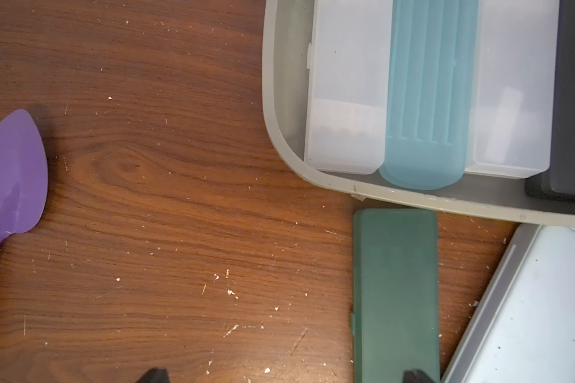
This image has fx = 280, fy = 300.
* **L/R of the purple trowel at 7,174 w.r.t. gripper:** left
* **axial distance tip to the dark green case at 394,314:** 113 mm
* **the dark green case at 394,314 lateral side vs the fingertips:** right
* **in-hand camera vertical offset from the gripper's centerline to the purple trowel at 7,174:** 6 mm up
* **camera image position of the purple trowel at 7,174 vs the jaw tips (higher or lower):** higher
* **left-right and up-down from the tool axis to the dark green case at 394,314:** 95 mm right and 93 mm down
